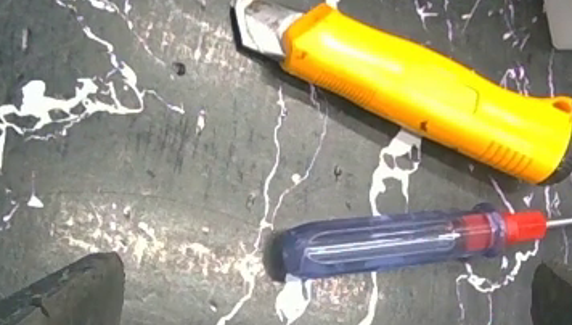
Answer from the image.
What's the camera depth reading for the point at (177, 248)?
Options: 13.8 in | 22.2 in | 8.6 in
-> 8.6 in
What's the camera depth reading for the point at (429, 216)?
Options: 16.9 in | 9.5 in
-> 9.5 in
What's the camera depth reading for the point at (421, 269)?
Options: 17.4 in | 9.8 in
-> 9.8 in
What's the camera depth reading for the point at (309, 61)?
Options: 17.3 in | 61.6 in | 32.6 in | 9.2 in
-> 9.2 in
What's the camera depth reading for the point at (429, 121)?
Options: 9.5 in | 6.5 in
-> 9.5 in
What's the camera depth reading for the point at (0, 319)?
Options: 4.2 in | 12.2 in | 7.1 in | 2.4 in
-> 4.2 in
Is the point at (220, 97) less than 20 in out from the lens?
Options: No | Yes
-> Yes
